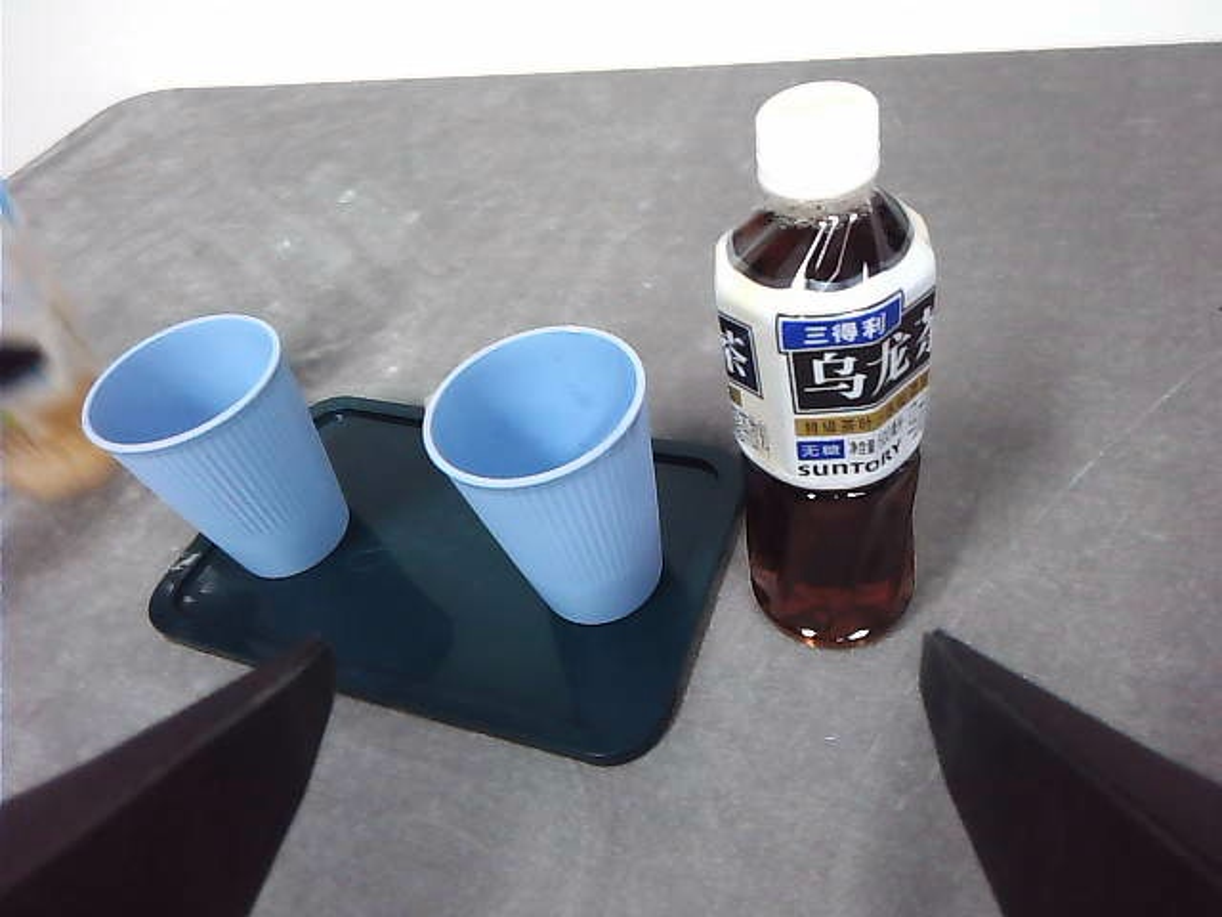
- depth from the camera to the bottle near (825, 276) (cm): 21.9
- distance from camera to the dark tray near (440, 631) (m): 0.376
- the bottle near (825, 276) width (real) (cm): 5.7
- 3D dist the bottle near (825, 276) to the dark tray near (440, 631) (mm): 239
